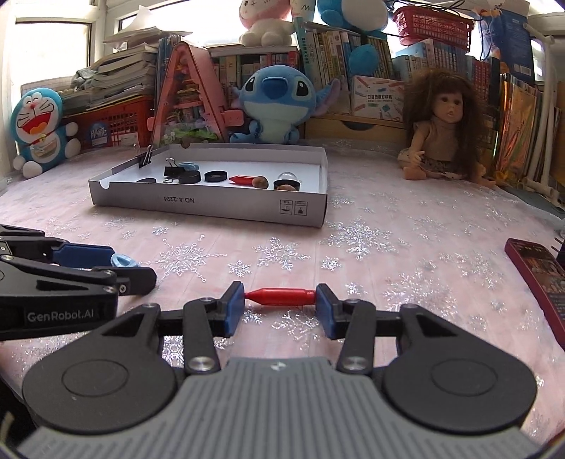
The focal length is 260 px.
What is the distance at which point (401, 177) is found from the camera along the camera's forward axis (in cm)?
42.7

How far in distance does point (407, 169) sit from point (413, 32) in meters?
0.396

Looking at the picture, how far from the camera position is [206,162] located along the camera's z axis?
18.10 inches

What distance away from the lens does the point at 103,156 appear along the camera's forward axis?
53.8cm

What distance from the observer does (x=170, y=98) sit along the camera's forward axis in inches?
18.27

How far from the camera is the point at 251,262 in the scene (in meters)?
0.207

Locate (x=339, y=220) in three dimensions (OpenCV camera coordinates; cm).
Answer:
(6.4, -0.4, 27.3)

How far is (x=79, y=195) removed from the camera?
12.80 inches

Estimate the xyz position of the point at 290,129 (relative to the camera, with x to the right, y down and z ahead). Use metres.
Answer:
(0.021, -0.181, 0.477)

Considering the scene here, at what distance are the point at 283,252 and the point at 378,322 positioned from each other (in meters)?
0.140

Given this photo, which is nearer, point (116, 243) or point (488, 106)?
point (116, 243)

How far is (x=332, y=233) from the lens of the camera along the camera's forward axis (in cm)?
24.9

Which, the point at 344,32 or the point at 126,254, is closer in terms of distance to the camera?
the point at 126,254

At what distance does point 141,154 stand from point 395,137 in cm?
52.1

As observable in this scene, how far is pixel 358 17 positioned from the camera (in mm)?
475

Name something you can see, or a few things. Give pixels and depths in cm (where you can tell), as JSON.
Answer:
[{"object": "dark red remote", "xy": [536, 275]}, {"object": "blue plush", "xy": [277, 102], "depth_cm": 43.8}, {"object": "doll", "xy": [445, 134], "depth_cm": 42.0}, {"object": "blue clip", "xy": [123, 262]}]

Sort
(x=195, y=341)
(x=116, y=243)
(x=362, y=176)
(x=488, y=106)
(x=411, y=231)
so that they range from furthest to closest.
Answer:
(x=488, y=106), (x=362, y=176), (x=411, y=231), (x=116, y=243), (x=195, y=341)

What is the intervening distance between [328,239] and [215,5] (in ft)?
2.727
